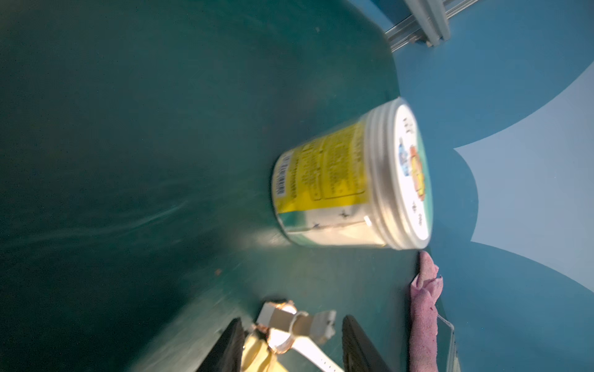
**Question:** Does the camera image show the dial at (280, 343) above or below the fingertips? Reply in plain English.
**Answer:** In the camera image, the dial at (280, 343) is below the fingertips.

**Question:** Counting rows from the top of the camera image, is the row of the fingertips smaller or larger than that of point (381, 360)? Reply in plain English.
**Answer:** The row number is smaller for the fingertips.

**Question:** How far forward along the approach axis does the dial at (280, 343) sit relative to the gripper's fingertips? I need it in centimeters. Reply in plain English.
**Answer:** The axial distance from the jaws to the dial at (280, 343) is 2.2 cm.

